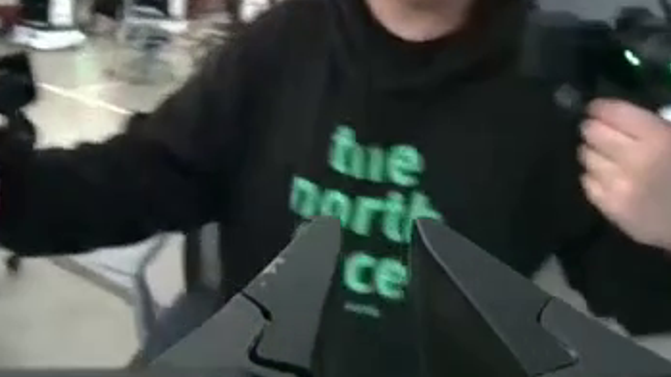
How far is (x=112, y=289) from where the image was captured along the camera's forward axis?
2.434 metres

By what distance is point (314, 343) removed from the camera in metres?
0.065

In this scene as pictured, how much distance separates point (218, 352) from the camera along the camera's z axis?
0.212 ft

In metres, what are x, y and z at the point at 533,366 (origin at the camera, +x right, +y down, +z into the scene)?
(0.019, 0.017, 0.062)

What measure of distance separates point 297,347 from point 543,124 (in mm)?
630

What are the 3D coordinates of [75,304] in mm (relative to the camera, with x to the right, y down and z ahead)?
(-959, 427, 2321)

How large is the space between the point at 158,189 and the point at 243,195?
10.0cm

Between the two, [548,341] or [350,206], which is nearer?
[548,341]

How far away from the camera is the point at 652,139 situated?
405 mm

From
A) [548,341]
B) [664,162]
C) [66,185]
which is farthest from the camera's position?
[66,185]

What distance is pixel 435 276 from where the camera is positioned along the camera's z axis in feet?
0.290

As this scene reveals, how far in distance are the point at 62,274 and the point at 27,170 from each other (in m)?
2.018

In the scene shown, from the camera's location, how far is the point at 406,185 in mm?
686

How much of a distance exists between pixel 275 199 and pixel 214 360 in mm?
674

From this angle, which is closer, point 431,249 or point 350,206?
point 431,249

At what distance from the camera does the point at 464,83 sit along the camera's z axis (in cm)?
66.0

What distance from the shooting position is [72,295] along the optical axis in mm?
2361

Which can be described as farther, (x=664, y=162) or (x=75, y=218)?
(x=75, y=218)

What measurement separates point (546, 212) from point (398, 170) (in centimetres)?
16.2

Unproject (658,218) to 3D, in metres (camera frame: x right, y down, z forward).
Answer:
(0.223, 0.020, 0.433)

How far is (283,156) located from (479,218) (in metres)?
0.231

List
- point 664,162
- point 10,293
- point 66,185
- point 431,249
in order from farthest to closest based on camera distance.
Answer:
point 10,293
point 66,185
point 664,162
point 431,249

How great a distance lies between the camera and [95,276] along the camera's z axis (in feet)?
8.173
